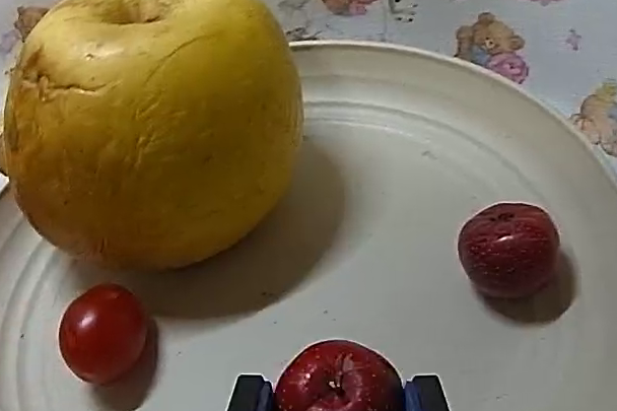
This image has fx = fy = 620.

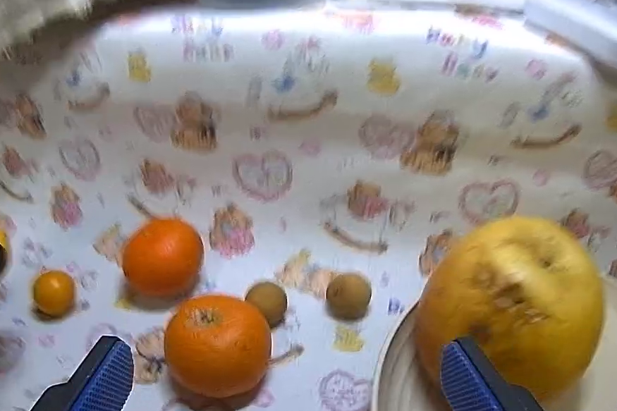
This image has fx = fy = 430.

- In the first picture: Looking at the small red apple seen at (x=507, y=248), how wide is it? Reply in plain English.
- I'd put it at 26 millimetres.
